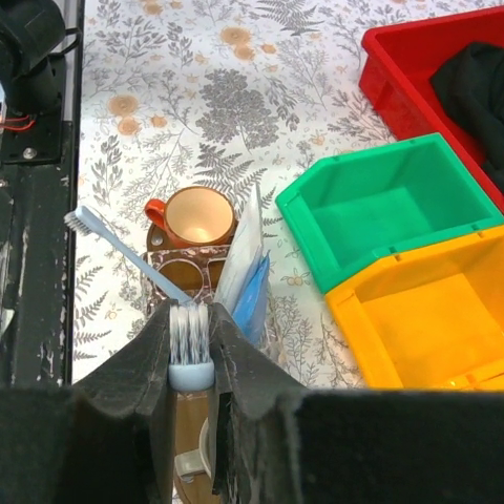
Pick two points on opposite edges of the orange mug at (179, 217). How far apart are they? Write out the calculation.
Actual span ≈ 8.0 cm
Edges: (150, 220), (233, 212)
Apparent span = √((233 - 150)² + (220 - 212)²) = 83 px
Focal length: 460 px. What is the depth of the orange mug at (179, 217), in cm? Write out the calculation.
Depth = focal length × actual span / apparent span = 460 × 8.0 / 83 = 44.3 cm
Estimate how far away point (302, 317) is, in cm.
45.4
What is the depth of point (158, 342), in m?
0.105
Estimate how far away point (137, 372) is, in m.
0.087
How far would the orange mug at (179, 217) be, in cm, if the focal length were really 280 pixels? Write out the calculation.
Depth = focal length × actual span / apparent span = 280 × 8.0 / 83 = 27.0 cm
